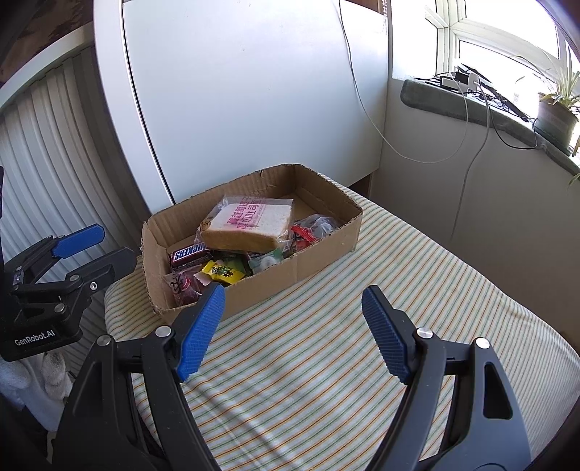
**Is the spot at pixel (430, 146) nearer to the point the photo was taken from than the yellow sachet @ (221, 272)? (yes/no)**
no

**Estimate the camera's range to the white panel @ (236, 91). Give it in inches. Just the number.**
11

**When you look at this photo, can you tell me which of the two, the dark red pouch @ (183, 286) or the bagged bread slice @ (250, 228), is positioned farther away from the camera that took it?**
bagged bread slice

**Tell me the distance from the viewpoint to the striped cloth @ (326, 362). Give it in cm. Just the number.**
19

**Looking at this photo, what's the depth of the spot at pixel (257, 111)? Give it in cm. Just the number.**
33

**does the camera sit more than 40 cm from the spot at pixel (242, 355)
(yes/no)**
no

